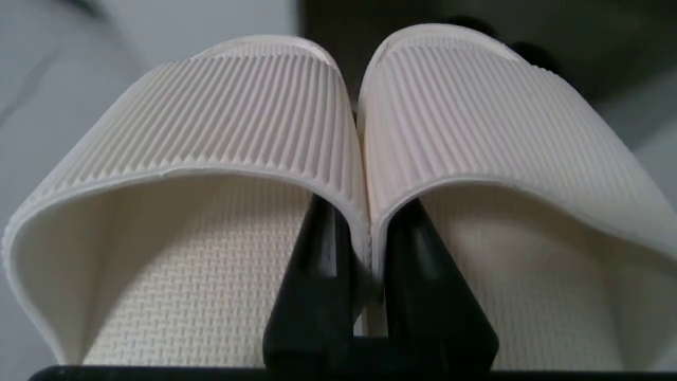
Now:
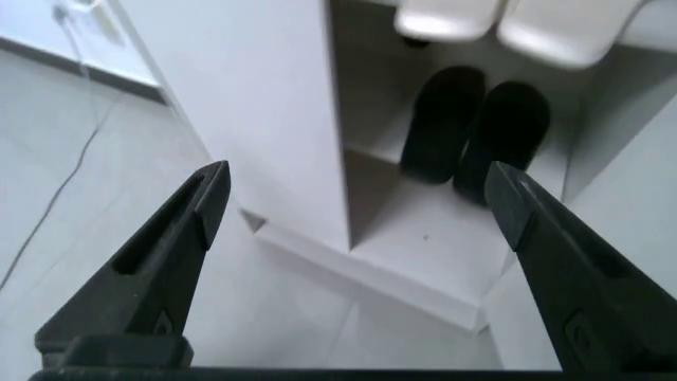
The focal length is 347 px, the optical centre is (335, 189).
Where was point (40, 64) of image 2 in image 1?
out of view
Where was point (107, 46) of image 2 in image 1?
out of view
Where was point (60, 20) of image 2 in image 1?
out of view
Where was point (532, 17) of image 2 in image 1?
out of view
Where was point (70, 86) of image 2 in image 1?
out of view
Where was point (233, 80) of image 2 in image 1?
out of view
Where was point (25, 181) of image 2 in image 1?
out of view
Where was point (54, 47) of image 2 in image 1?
out of view
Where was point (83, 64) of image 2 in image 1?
out of view
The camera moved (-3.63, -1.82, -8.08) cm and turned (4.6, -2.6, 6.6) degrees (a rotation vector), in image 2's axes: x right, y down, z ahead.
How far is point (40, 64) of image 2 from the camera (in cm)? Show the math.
In image 1: out of view, so can't triangulate
Estimated depth ≈ 144.7 cm
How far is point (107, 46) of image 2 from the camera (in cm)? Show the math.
In image 1: out of view, so can't triangulate
Estimated depth ≈ 112.5 cm
